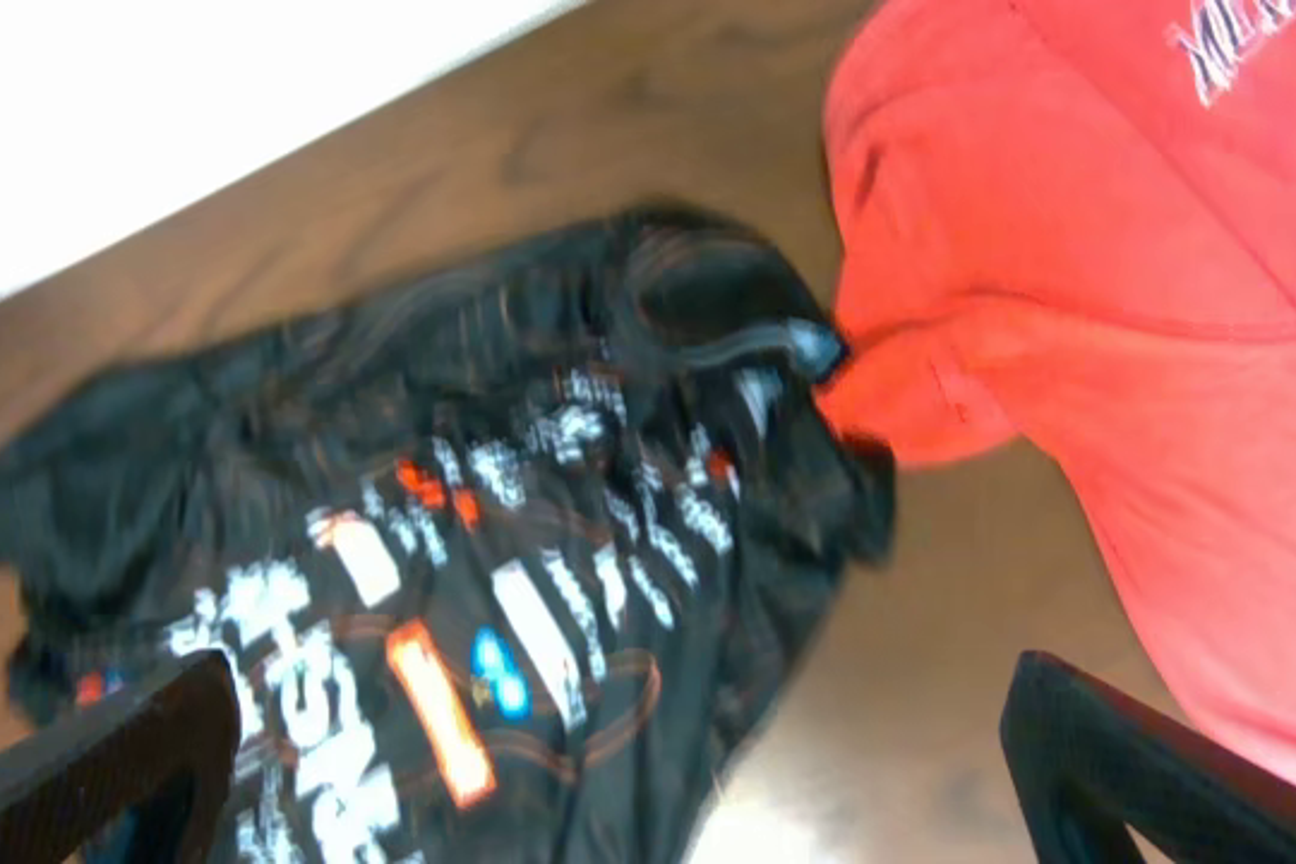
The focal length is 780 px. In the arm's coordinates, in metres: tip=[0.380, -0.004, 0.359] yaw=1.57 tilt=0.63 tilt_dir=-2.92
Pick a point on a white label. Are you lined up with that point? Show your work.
White label: pixel (536, 627)
Spot straight below the gripper: (720, 604)
Error right in the image ≈ -0.109 m
Error up in the image ≈ -0.015 m
Image right, in the arm's axes = (cos(yaw), sin(yaw)) = (cos(1.57), sin(1.57)) = (0.001, 1.000)
Image up, in the arm's axes = (-sin(yaw), cos(yaw)) = (-1.000, 0.001)
Move = error right · image right + error up · image up = -0.109 · (0.001, 1.000) + (-0.015) · (-1.000, 0.001) = (0.015, -0.109) m
New position = tip + move = (0.380, -0.004) + (0.015, -0.109) = (0.395, -0.113) m
Distance to move = √(0.015² + (-0.109)²) = 0.110 m
Lined up (within 0.02 m)? 0.110 ≥ 0.02, so no
